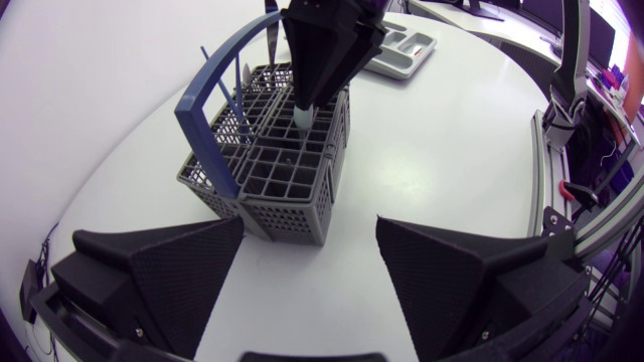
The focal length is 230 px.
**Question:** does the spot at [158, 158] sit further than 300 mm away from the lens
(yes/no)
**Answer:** Yes

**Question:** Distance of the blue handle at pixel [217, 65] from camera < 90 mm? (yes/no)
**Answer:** No

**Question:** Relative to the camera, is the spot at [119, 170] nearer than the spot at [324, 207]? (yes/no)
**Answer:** No

